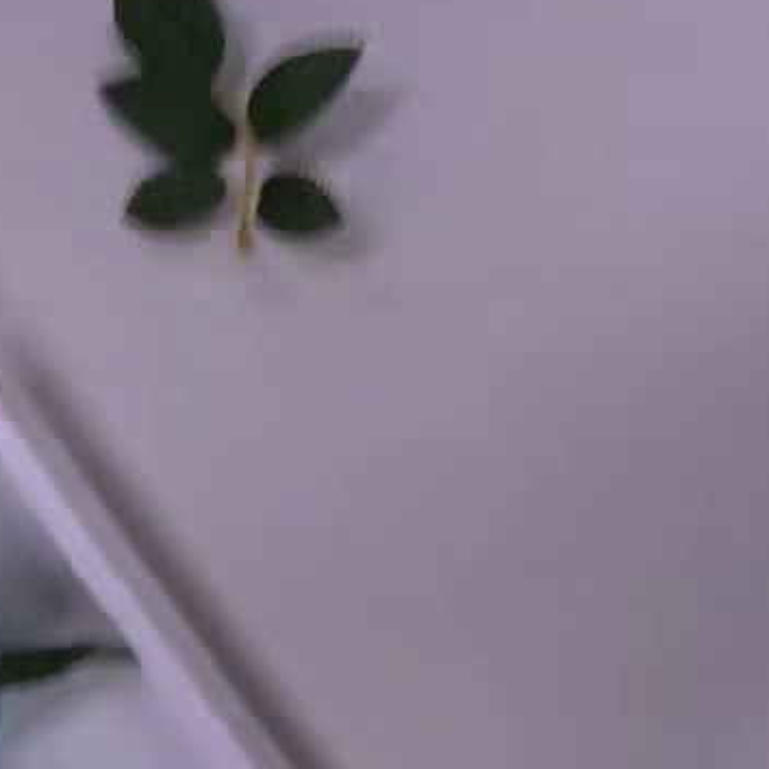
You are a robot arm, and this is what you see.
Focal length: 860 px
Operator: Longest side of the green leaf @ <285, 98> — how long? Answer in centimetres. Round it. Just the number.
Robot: 5
